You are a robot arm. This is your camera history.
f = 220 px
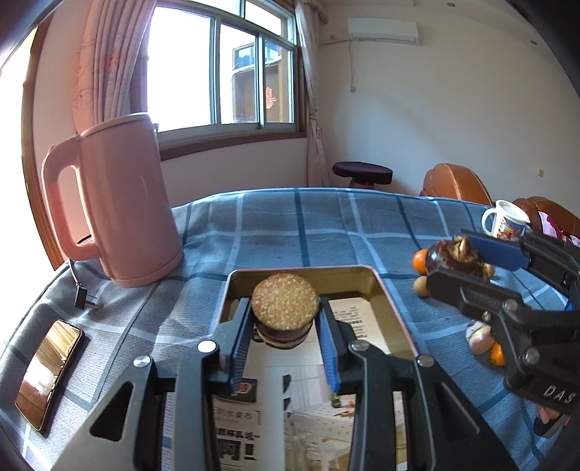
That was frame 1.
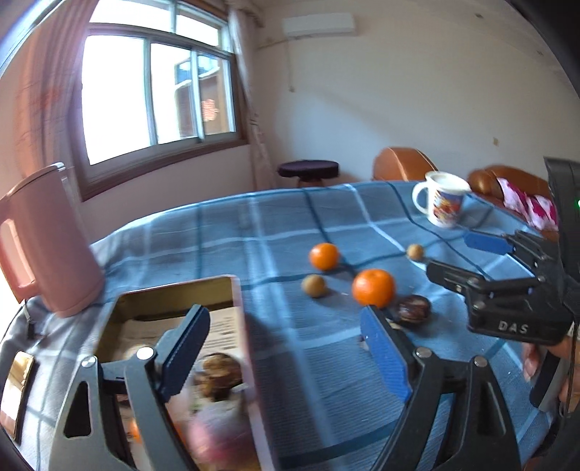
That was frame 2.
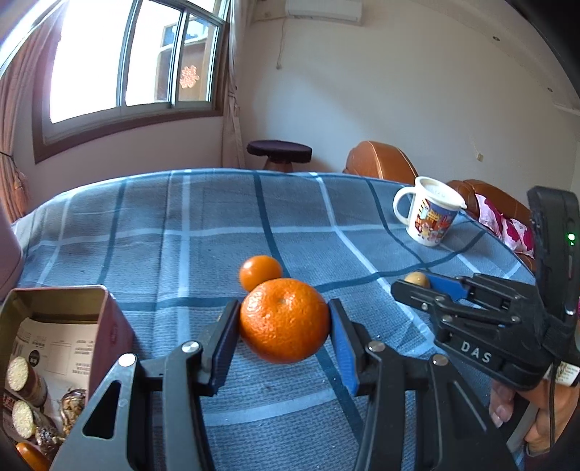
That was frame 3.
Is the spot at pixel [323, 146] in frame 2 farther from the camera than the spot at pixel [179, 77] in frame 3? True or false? true
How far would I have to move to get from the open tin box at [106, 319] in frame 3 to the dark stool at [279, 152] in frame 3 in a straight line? about 190.6 cm
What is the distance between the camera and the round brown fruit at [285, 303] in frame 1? about 10.6 cm
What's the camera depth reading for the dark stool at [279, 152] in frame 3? about 179.7 cm
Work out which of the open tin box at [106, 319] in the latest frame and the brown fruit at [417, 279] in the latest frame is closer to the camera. the open tin box
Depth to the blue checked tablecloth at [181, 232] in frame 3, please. about 24.9 cm
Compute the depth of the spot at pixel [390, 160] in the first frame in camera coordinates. about 210.4 cm
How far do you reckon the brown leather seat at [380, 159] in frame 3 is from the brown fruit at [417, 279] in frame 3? about 118.9 cm
